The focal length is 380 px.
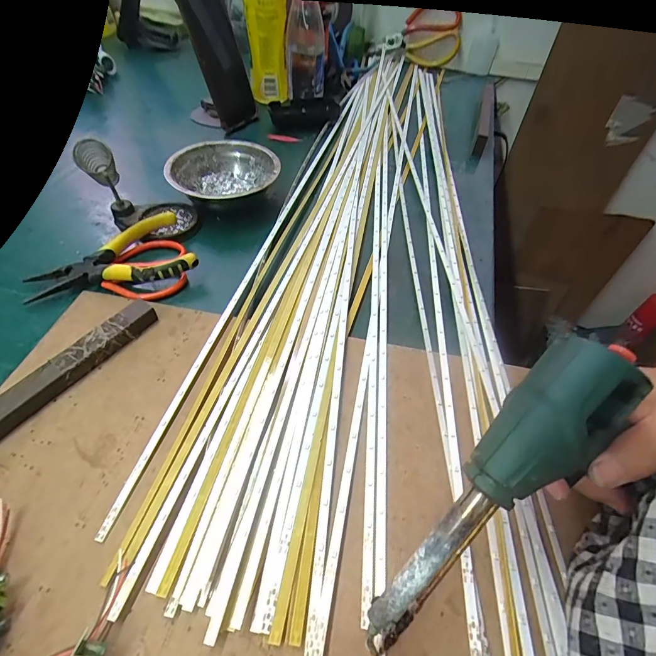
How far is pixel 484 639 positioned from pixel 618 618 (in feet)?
0.223

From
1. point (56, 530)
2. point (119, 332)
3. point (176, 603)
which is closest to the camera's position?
point (176, 603)

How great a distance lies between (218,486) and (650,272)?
3.368 ft

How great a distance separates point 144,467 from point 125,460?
0.049ft

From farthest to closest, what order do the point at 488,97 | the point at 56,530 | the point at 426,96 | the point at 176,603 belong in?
the point at 426,96
the point at 488,97
the point at 56,530
the point at 176,603

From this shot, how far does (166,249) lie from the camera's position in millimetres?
393

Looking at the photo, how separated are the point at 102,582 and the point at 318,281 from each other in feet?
0.890

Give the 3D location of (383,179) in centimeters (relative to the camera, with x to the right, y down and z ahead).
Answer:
(7.1, -18.8, 47.7)

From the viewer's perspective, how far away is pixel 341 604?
0.213 m

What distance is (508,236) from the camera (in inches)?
37.75

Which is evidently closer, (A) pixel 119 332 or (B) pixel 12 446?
(B) pixel 12 446

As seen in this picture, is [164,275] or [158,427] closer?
[158,427]

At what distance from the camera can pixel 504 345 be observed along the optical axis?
1.087 meters

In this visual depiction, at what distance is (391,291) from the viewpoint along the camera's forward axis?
368 mm

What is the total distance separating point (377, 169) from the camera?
0.489 metres

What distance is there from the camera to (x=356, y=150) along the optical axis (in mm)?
504

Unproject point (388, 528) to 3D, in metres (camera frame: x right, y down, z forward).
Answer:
(0.038, 0.126, 0.238)

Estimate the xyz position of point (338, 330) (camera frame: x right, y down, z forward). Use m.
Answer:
(0.009, 0.002, 0.326)

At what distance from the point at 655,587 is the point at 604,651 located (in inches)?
1.52

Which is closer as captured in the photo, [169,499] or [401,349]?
[169,499]

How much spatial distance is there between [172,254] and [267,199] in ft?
0.454

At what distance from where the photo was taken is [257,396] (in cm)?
28.7

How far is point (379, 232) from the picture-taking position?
41.8 centimetres
